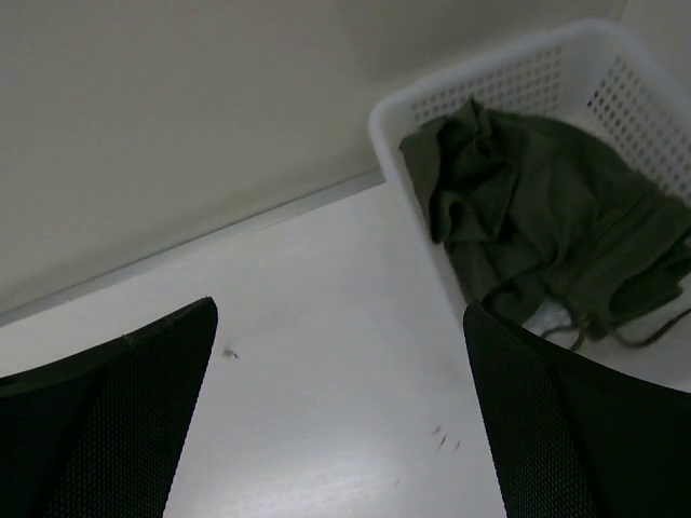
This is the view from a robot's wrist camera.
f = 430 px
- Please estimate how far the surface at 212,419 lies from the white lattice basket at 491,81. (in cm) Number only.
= 47.1
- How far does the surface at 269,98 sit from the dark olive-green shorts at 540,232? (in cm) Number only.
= 27.0
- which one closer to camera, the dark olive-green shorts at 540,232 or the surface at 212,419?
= dark olive-green shorts at 540,232
